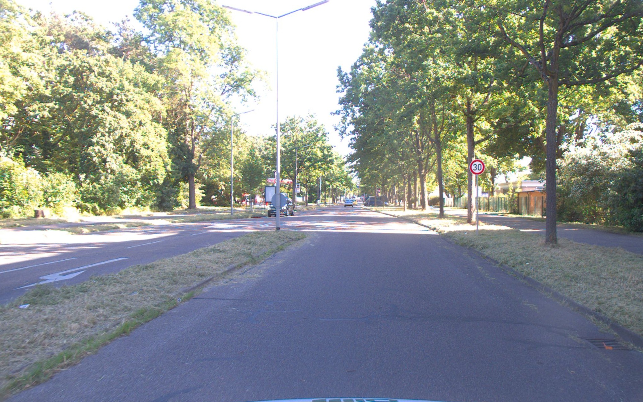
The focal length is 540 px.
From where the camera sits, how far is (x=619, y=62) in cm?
1486

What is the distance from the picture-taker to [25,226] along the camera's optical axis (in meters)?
28.6

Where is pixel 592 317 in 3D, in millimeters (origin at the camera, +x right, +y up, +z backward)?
(3632, -1555, -7382)

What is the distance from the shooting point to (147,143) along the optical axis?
46.7 meters

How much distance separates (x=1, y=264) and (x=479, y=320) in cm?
1180

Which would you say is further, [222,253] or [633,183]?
[633,183]

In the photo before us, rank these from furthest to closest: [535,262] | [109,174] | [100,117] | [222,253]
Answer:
[109,174] → [100,117] → [222,253] → [535,262]

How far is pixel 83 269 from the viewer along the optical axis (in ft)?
39.2

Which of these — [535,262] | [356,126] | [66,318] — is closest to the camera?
[66,318]

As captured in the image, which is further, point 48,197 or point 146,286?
point 48,197

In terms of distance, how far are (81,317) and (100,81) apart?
3864cm

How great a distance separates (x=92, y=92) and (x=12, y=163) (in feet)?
25.9

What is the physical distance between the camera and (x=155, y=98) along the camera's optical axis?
4962 cm

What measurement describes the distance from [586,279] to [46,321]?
808 centimetres

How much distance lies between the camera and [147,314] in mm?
6860

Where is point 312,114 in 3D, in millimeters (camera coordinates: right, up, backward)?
(-2091, 11648, -79105)

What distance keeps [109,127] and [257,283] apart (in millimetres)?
34835

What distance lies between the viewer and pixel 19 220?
31.8 metres

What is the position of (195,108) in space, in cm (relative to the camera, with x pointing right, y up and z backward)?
(-1295, 841, -5344)

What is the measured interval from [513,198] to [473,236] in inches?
1202

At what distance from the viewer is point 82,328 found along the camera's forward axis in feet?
19.7

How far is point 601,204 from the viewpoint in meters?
24.2

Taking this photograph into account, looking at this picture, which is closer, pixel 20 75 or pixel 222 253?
pixel 222 253
